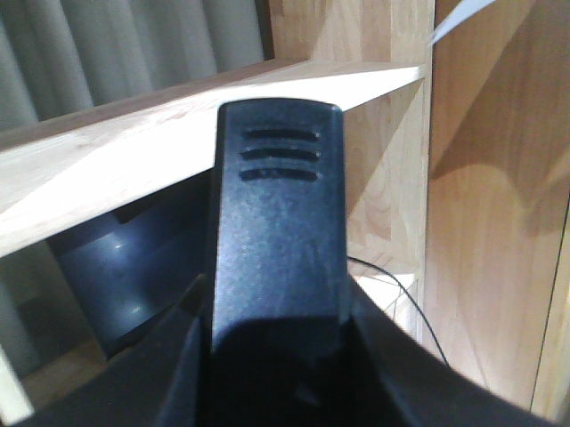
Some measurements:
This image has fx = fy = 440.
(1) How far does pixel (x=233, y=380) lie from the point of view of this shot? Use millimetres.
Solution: Maybe 93 millimetres.
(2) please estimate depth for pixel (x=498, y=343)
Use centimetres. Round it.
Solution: It's roughly 79 centimetres from the lens.
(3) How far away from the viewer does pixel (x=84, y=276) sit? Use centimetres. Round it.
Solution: Estimated at 62 centimetres.
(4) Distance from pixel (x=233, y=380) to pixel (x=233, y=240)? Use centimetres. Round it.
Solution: That's roughly 3 centimetres.
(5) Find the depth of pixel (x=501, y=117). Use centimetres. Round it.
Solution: 64 centimetres from the camera.
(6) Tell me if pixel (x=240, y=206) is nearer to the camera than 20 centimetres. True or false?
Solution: true
